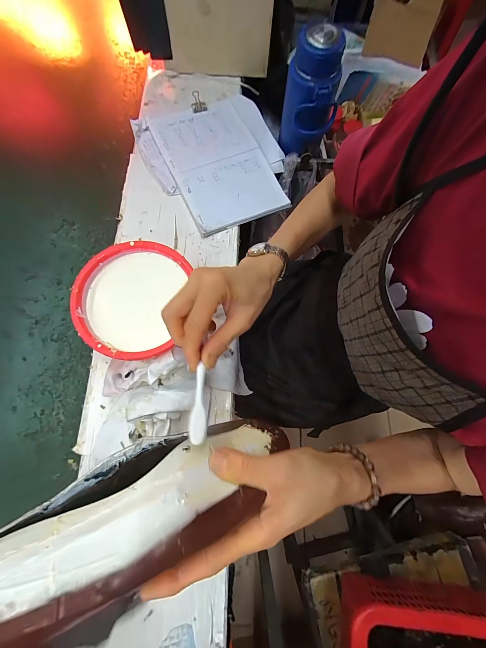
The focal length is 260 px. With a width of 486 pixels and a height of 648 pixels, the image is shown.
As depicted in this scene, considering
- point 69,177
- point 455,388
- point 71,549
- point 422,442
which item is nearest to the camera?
point 71,549

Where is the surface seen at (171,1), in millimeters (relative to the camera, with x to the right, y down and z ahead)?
(-117, -526, 425)

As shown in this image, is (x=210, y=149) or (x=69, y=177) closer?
(x=210, y=149)

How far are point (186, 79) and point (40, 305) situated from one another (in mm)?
636

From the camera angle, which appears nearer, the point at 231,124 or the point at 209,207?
the point at 209,207

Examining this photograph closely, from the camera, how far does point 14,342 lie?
1.593ft

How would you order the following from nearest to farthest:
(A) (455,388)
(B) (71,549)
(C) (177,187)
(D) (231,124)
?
(B) (71,549) < (A) (455,388) < (C) (177,187) < (D) (231,124)

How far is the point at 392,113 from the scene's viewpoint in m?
0.262

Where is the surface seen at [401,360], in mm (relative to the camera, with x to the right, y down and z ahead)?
(143, 33, 236)

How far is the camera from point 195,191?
541 millimetres

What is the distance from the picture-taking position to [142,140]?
1.879 ft

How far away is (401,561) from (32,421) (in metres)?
0.695

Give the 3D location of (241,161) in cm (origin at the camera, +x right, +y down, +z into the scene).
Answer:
(-0.3, -35.8, 57.3)

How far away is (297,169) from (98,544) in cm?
71.0

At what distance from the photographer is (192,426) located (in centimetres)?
22.9

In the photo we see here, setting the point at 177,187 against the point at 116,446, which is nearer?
the point at 116,446

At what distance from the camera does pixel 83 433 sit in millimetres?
418

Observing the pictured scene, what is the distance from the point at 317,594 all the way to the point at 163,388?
44.6 centimetres

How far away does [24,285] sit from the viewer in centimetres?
51.2

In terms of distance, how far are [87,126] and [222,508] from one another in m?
1.120

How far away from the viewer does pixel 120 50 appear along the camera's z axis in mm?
719

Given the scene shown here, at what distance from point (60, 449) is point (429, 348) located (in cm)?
55.5

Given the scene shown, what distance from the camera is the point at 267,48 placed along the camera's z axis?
2.167 feet
